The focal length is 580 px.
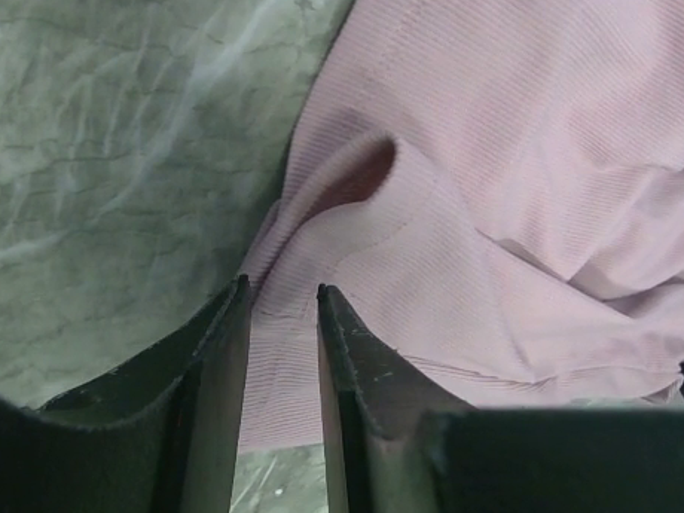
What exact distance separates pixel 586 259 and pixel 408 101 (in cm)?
11.1

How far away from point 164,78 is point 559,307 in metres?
0.172

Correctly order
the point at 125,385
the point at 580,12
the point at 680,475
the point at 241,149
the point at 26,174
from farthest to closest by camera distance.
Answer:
1. the point at 580,12
2. the point at 241,149
3. the point at 26,174
4. the point at 125,385
5. the point at 680,475

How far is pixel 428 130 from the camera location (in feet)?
0.558

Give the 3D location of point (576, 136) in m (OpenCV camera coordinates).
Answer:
(0.084, -0.043, 0.211)

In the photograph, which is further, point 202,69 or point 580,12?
point 580,12

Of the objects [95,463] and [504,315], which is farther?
[504,315]

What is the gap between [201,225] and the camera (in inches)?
6.06

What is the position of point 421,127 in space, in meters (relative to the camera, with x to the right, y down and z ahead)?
(0.023, -0.038, 0.169)

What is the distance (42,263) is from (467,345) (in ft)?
0.446

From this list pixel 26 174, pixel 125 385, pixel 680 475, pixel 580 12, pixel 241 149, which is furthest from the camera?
pixel 580 12

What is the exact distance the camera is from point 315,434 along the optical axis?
20.2cm

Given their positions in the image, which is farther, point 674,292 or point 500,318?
point 674,292

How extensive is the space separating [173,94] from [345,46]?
0.155ft

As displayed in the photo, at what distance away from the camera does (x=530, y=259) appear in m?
0.223

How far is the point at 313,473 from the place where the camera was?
0.241 m

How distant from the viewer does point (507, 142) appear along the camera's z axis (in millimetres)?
180

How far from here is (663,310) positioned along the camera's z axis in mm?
291

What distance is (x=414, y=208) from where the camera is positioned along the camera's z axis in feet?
0.495

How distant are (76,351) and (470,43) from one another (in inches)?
5.34

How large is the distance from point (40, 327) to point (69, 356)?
0.50 inches

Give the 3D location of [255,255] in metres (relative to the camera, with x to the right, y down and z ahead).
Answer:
(-0.024, 0.000, 0.156)

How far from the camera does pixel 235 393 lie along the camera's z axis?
132 millimetres
